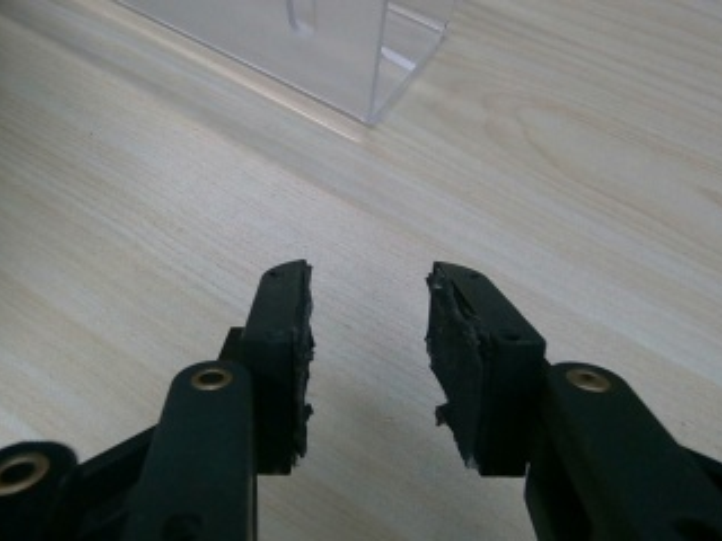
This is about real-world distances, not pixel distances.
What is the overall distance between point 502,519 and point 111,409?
0.351 ft

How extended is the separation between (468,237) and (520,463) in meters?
0.095

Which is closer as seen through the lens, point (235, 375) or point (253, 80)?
point (235, 375)

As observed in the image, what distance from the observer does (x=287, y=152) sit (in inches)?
6.82

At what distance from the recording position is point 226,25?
0.181 metres

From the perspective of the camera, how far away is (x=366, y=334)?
5.74 inches

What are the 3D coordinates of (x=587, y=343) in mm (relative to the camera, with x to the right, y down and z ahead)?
(67, 22, 151)

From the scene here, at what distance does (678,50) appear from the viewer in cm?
21.5

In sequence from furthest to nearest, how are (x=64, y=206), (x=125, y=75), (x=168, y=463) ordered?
(x=125, y=75) → (x=64, y=206) → (x=168, y=463)

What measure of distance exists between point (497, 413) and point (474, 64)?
166mm

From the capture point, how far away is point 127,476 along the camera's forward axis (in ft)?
0.203

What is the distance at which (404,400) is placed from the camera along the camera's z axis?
138mm

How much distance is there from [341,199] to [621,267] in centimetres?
9.3

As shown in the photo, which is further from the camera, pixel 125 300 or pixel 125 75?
pixel 125 75

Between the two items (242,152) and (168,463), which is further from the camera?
(242,152)

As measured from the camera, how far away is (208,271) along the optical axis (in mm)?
150

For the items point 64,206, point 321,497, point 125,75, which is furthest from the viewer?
point 125,75

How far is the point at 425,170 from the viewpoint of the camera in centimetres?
17.5

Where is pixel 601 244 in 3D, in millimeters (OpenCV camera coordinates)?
(79, -9, 167)

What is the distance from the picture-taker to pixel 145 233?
154 millimetres

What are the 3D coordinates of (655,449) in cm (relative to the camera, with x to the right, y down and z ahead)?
(3.3, 2.1, 5.8)

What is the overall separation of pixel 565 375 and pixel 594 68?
0.177m

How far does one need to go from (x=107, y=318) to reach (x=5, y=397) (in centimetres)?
3.3
